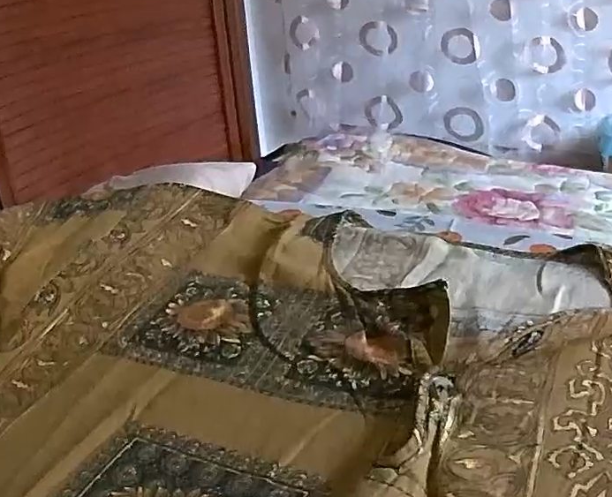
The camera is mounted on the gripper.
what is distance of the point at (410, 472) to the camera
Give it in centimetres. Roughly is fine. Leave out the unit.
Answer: 18
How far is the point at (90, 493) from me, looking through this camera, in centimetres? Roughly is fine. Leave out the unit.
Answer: 19
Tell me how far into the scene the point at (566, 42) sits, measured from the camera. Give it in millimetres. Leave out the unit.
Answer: 1666
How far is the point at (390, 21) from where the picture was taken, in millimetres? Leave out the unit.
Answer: 1926
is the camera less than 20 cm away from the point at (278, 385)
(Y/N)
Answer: N
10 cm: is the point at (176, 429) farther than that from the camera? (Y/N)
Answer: Y
